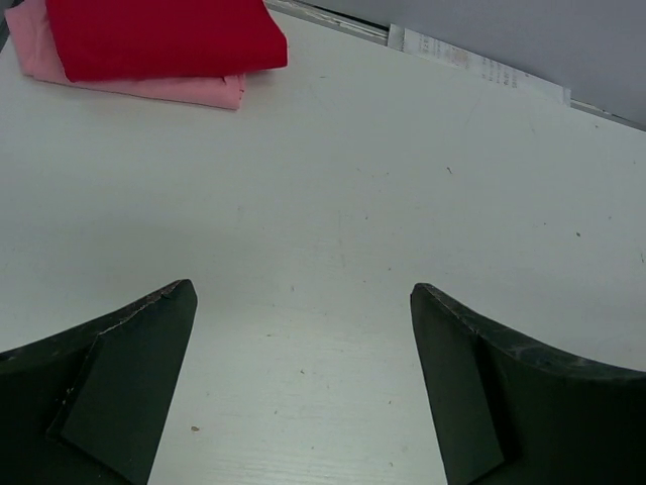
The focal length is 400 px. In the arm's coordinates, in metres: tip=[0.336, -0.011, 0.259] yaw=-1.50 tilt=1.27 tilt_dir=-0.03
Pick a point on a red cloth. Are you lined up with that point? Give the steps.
Red cloth: at (108, 39)
Where the gripper would land if lowered straight down: (232, 354)
Offset right in the picture ≈ -0.147 m
Offset up in the picture ≈ 0.280 m
Picture right, in the arm's axes = (cos(yaw), sin(yaw)) = (cos(-1.50), sin(-1.50)) = (0.071, -0.997)
Picture up, in the arm's axes = (-sin(yaw), cos(yaw)) = (0.997, 0.071)
Move = offset right · picture right + offset up · picture up = -0.147 · (0.071, -0.997) + 0.280 · (0.997, 0.071) = (0.269, 0.166) m
Goal = tip + move = (0.336, -0.011) + (0.269, 0.166) = (0.605, 0.155) m
Length of the move = √(0.269² + 0.166²) = 0.316 m
Lined up (within 0.02 m)? 0.316 ≥ 0.02, so no
